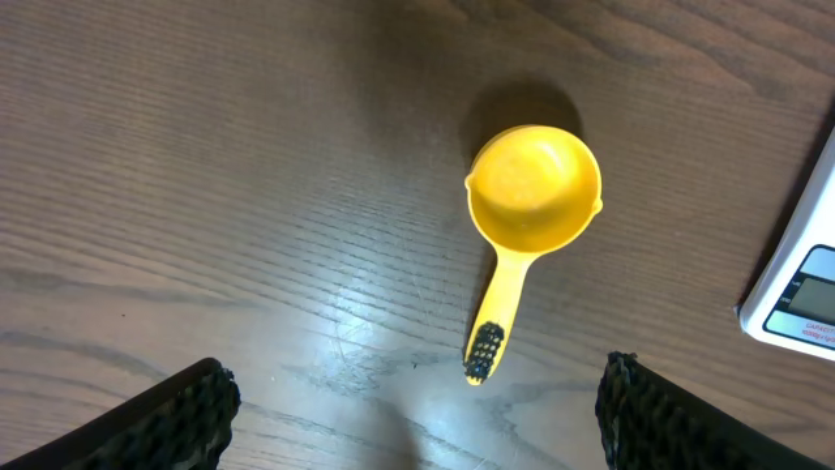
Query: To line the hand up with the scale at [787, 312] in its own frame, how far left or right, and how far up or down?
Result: 20.5 cm right / 6.9 cm down
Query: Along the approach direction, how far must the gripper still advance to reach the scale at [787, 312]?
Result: 12.1 cm
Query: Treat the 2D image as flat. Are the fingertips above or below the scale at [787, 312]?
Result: below
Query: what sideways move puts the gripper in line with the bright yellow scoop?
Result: 6.1 cm right
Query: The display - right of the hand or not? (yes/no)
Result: yes
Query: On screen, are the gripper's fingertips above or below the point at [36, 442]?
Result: above
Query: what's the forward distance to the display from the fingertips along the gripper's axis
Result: 12.2 cm
